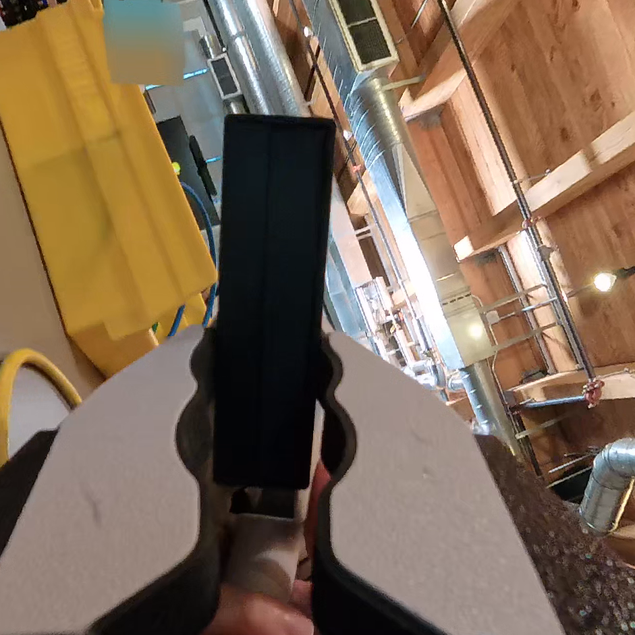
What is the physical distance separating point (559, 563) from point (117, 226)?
0.35 meters

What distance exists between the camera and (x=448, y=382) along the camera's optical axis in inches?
179.29

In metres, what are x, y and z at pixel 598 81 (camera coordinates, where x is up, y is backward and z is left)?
(1.286, -3.406, -1.550)

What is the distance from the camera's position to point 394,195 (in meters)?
4.23

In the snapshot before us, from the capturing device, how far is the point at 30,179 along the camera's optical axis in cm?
37.6

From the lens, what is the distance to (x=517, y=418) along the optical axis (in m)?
4.53

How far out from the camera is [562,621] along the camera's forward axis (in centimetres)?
6.3

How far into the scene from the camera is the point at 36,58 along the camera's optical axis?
415 millimetres

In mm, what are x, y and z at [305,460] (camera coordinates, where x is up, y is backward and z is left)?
(-35, -125, 4)

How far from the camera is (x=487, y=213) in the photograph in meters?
4.74

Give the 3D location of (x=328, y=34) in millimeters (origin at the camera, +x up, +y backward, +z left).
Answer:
(2056, -4360, -45)

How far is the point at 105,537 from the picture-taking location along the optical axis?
6.9cm

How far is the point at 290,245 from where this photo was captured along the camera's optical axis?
0.12m

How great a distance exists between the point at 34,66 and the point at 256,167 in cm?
38.7
